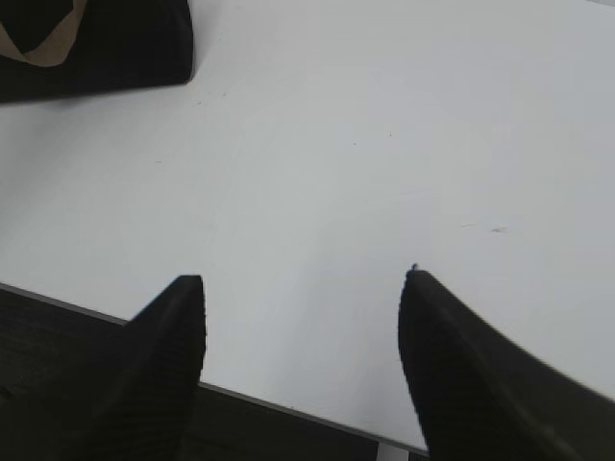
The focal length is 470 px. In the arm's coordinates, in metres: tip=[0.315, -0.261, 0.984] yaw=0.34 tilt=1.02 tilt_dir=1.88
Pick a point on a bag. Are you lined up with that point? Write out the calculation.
Bag: pixel (96, 47)
Spot straight below the gripper: (283, 444)
Offset right in the image ~ -0.163 m
Offset up in the image ~ 0.301 m
Image right, in the arm's axes = (cos(yaw), sin(yaw)) = (cos(0.34), sin(0.34)) = (0.943, 0.333)
Image up, in the arm's axes = (-sin(yaw), cos(yaw)) = (-0.333, 0.943)
Move = offset right * image right + offset up * image up = -0.163 * (0.943, 0.333) + 0.301 * (-0.333, 0.943) = (-0.254, 0.230) m
New position = tip + move = (0.315, -0.261) + (-0.254, 0.230) = (0.061, -0.031) m
Distance to move = sqrt((-0.254)**2 + 0.230**2) = 0.343 m
Lined up (within 0.02 m)? 0.343 >= 0.02, so no
